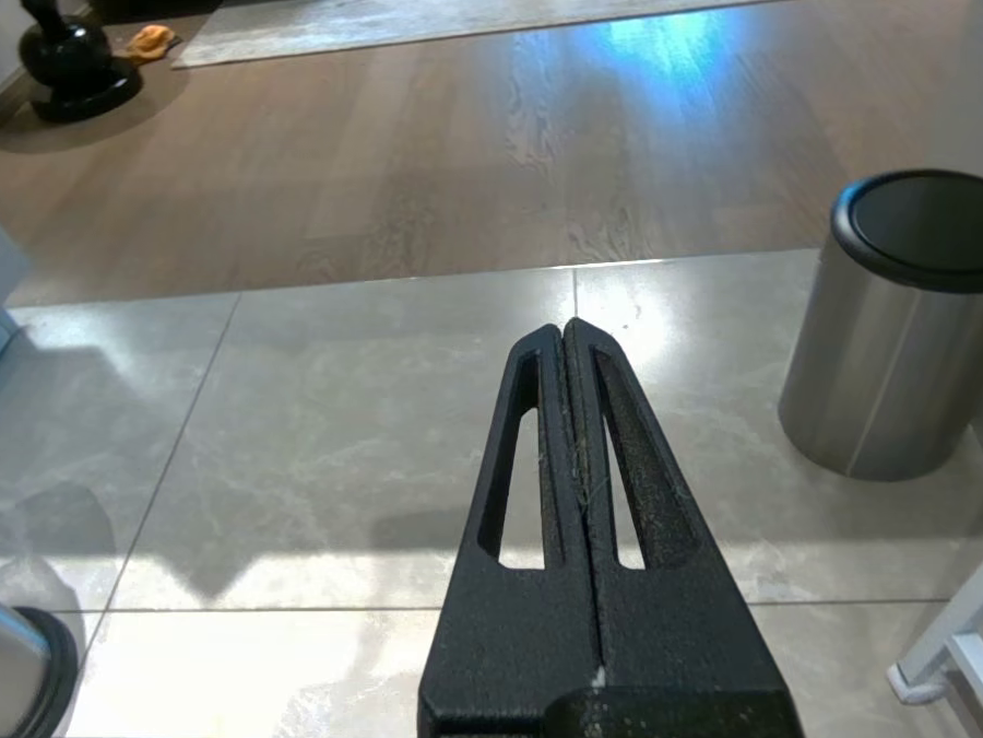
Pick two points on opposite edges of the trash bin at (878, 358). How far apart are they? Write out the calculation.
True span ≈ 35.3 cm
Endpoints: (825, 466), (970, 176)
Span in pixels = √((970 - 825)² + (466 - 176)²) = 324 px
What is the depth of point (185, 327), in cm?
116.2
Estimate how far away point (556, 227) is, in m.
1.220
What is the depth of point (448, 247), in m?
1.220
